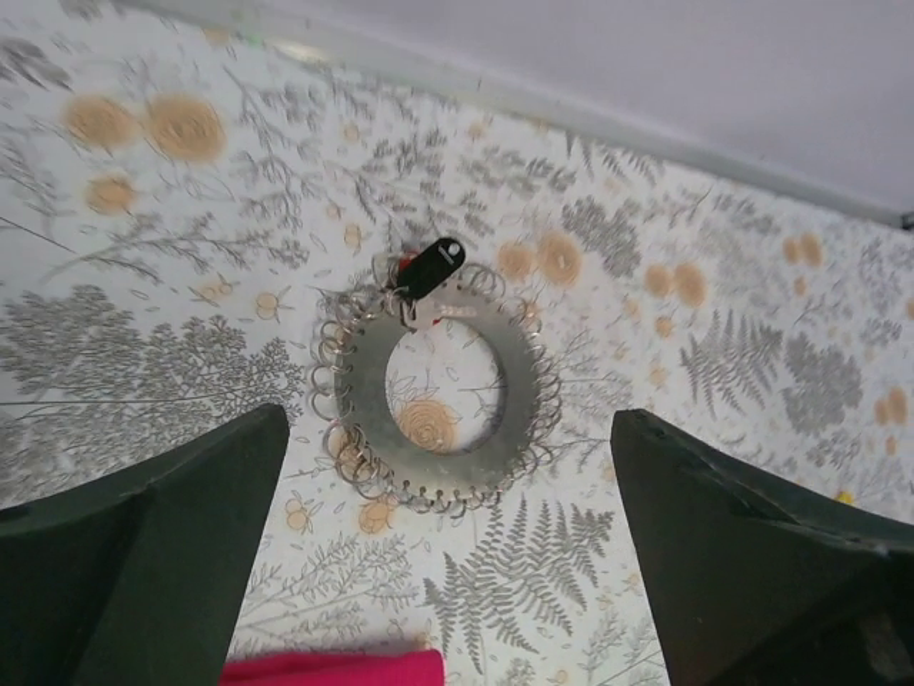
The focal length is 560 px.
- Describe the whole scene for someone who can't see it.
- A flat metal ring edged with many small wire loops lies on a white surface printed with grey ferns and leaves and tan round shapes, and a small black piece with a hole in its end rests on the ring. Two dark gripper fingers reach in from the lower corners. Something bright pink shows at the bottom edge, and a plain pale strip crosses the top.
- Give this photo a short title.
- Looped metal ring on botanical-print surface
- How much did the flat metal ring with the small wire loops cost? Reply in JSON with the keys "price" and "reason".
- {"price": null, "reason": "The photo doesn't show what it cost."}
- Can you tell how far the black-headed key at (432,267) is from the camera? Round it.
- 13 inches, roughly.
